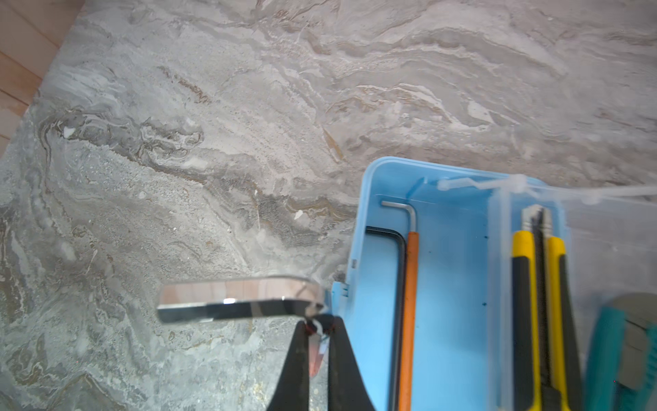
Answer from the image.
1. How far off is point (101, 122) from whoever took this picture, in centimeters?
Its depth is about 35cm.
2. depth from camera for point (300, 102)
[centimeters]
I'd estimate 32cm.
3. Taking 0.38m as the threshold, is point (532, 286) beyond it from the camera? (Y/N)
N
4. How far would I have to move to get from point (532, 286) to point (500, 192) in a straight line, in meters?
Roughly 0.06m in a straight line.
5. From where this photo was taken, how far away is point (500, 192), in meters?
It's about 0.18m away.
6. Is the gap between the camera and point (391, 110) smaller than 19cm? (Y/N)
N
